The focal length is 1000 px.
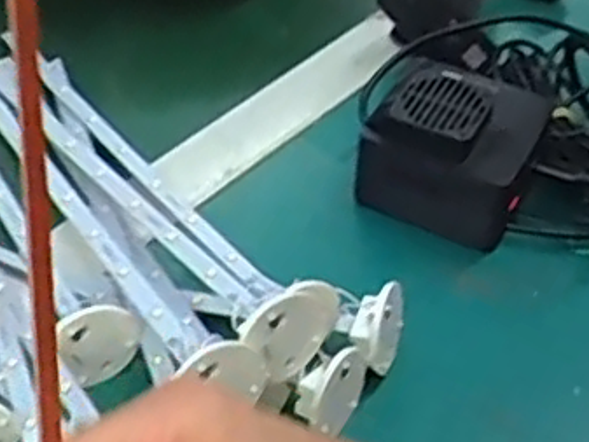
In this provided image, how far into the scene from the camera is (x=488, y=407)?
16.63 inches

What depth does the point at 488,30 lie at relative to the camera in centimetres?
53.7

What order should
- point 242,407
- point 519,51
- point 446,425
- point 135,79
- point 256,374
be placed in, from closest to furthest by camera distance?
point 242,407 → point 256,374 → point 446,425 → point 519,51 → point 135,79

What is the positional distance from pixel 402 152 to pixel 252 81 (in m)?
0.228

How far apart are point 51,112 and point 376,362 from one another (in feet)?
0.787

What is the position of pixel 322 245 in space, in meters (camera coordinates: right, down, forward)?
(0.014, 0.012, 0.494)

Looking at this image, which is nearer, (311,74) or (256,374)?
(256,374)

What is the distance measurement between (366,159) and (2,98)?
0.684 feet

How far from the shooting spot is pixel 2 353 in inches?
16.62

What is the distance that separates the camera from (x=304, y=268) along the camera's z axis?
0.496 m

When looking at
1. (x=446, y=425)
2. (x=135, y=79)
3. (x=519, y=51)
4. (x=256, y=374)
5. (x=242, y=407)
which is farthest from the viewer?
(x=135, y=79)

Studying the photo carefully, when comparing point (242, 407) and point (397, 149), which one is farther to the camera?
point (397, 149)

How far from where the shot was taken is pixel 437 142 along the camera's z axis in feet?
1.474

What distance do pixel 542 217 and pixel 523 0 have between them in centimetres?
19.8

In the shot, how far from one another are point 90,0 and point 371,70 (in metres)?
0.182

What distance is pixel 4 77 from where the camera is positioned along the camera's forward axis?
22.41 inches

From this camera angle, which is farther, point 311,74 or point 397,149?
point 311,74

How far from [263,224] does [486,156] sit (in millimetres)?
115

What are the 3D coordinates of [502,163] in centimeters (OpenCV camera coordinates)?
(9.6, -2.7, 45.4)

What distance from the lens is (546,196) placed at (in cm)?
48.2

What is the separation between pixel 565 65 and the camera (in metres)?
0.521

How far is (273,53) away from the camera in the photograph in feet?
2.194

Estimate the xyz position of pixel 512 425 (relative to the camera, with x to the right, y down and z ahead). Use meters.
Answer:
(0.093, 0.087, 0.417)
